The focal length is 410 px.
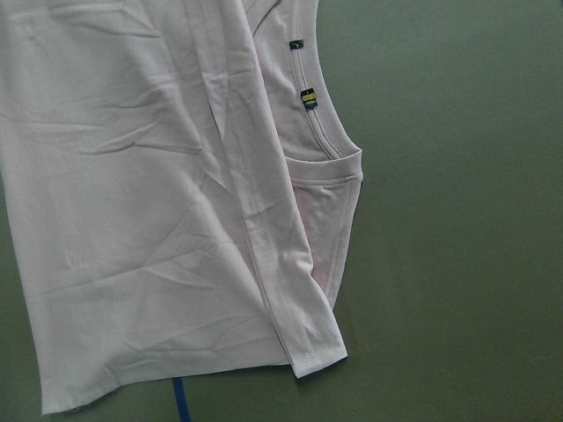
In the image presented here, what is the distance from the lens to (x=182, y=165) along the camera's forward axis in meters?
0.377

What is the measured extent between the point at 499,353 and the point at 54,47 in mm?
495

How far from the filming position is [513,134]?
322mm

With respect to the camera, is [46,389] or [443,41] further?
[46,389]

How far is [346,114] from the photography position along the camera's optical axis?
35.0cm

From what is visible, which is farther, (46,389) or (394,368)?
(46,389)

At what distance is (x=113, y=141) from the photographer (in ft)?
1.285

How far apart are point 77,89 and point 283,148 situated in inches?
8.52

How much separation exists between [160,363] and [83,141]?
8.88 inches

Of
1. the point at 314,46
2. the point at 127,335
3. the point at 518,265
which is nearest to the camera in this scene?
the point at 518,265

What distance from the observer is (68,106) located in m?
0.402

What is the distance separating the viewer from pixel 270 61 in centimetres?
36.4

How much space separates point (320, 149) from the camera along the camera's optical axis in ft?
1.159

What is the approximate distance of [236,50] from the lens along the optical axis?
1.196 feet

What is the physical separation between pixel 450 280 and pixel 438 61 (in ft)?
0.592

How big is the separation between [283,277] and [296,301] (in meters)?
0.023

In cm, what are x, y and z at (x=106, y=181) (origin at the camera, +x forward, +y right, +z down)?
(39.2, -17.0, -2.7)

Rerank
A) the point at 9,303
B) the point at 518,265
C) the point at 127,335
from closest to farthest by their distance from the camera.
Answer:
the point at 518,265, the point at 127,335, the point at 9,303

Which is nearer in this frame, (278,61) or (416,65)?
(416,65)

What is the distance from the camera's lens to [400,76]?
0.341 meters

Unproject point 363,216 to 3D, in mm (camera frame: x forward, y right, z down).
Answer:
(344, 69, 6)

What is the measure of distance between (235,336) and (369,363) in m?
0.118

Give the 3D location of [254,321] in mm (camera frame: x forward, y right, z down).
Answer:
(360, -25, 99)
